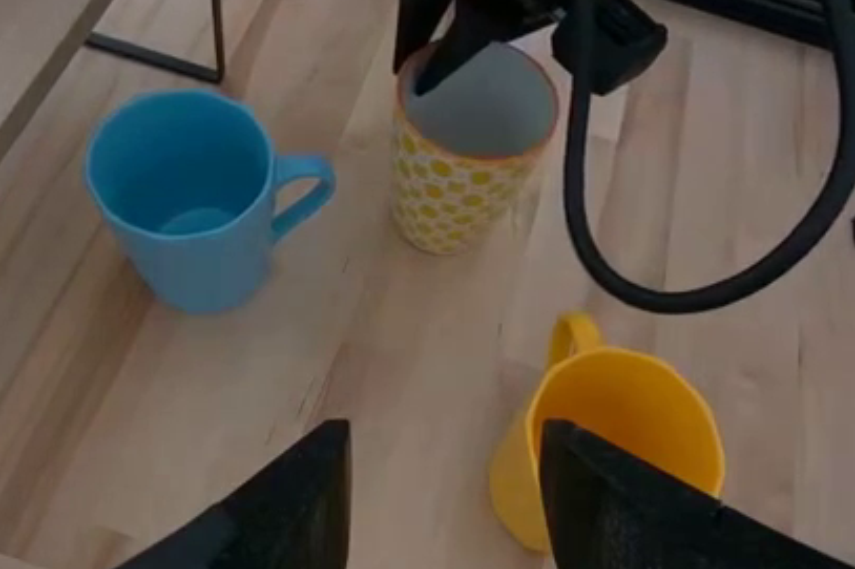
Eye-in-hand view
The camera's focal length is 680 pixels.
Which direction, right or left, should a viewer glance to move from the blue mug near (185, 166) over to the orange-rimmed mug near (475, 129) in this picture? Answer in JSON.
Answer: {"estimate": "right"}
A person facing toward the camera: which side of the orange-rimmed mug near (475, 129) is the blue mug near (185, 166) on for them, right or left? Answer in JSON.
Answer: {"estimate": "right"}
